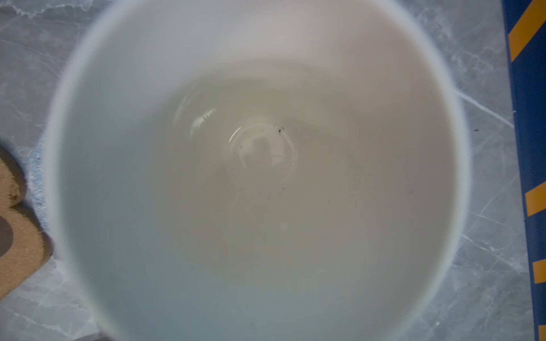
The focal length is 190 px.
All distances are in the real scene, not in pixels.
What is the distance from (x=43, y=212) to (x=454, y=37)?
0.333 metres

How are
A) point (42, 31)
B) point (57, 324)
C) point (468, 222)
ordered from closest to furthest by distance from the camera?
point (42, 31), point (57, 324), point (468, 222)

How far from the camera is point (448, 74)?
0.153 meters

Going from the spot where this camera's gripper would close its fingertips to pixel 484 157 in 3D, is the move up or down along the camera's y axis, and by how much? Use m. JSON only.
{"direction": "up", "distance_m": 0.057}

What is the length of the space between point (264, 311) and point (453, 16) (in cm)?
23.0

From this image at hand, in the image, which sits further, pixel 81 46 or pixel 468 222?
pixel 468 222

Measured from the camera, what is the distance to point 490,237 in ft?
0.563

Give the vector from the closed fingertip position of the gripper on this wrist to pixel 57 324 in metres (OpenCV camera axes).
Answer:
(-0.160, 0.065, 0.053)

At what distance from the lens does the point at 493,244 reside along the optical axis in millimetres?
172

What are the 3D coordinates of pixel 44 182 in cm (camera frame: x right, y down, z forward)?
(-15.6, 1.1, 13.4)

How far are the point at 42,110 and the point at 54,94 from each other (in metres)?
0.013

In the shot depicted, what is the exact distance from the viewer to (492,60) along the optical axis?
0.155 m

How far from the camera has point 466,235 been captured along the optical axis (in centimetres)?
16.9

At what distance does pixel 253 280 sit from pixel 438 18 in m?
0.232

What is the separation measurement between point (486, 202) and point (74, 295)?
0.346m

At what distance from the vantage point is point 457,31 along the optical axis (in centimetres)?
15.0

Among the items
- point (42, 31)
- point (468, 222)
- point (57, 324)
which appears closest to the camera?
point (42, 31)

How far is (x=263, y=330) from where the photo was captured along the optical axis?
0.080 m

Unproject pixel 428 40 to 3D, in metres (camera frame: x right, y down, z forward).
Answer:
(0.126, -0.091, 0.149)

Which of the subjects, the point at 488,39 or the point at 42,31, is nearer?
the point at 42,31

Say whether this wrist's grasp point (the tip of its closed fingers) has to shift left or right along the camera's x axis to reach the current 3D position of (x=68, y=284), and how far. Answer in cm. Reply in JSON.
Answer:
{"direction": "left", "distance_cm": 14.9}

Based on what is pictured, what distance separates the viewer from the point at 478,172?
164 mm

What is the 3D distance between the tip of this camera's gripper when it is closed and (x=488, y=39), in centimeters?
23.7

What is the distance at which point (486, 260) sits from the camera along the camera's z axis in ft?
0.569

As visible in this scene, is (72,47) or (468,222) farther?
(468,222)

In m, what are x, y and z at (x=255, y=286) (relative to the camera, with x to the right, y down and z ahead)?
(-0.004, 0.046, 0.077)

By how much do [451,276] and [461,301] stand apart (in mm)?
26
